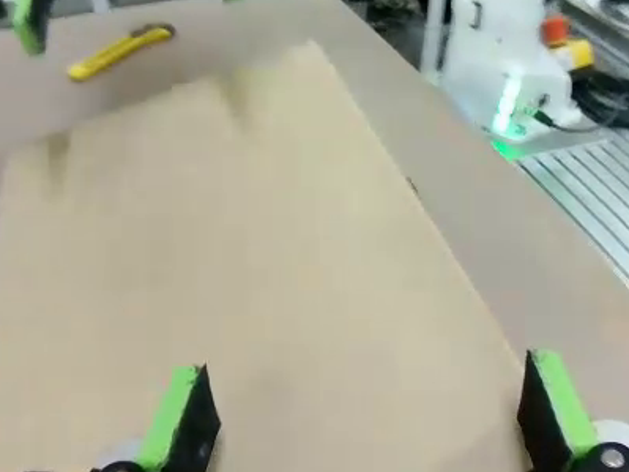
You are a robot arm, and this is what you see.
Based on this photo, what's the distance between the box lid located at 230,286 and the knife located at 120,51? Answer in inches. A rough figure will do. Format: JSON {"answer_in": 18}
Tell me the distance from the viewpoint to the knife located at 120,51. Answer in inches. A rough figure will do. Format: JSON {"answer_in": 22}
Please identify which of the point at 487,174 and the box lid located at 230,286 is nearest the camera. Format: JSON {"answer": "box lid located at 230,286"}
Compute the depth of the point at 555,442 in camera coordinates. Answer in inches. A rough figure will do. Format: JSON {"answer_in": 4}
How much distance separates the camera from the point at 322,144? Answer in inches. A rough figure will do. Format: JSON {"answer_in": 10}
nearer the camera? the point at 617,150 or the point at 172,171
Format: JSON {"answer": "point at 172,171"}
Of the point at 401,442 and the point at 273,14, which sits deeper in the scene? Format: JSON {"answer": "point at 273,14"}
